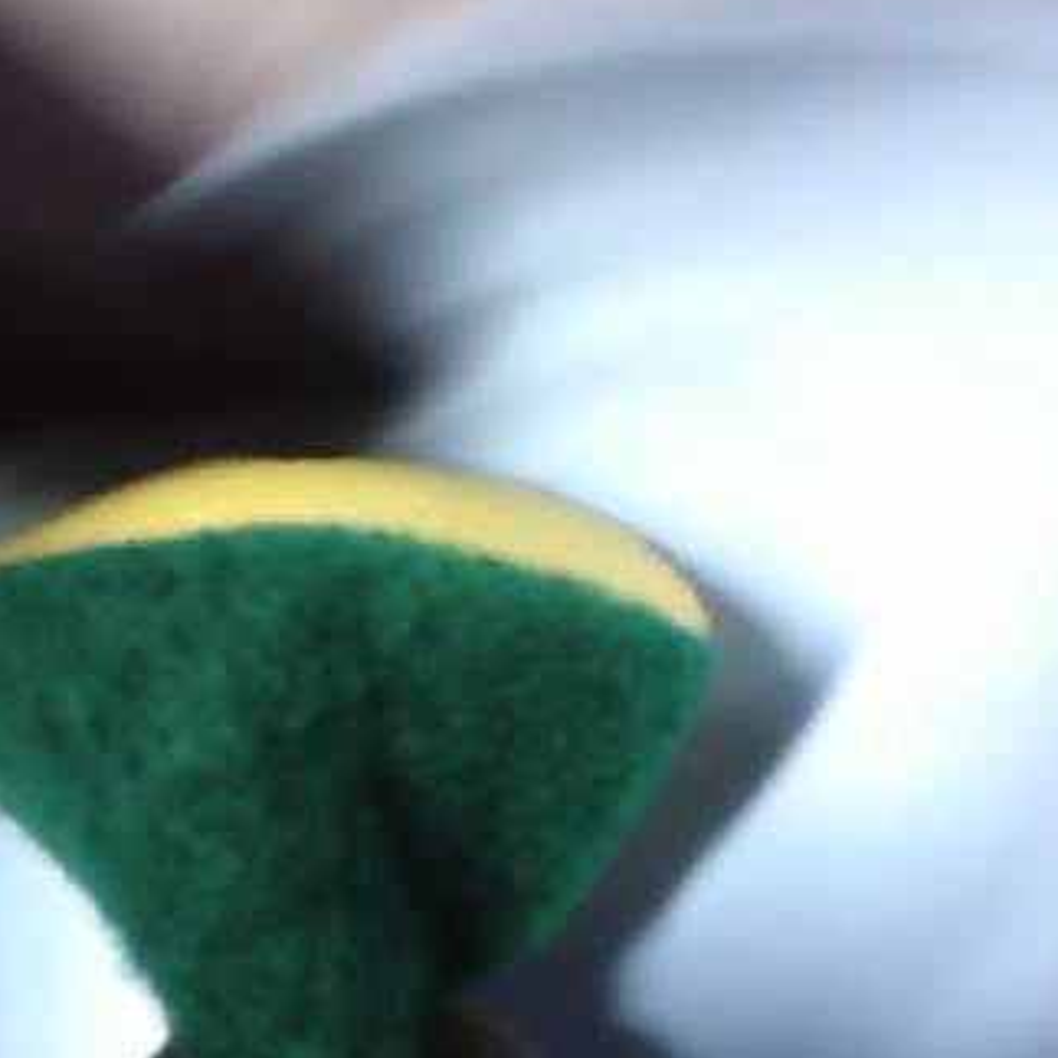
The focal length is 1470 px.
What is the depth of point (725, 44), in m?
0.15
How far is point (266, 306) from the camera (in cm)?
16.8
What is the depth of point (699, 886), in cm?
15.8
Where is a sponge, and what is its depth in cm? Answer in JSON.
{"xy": [339, 718], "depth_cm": 9.8}
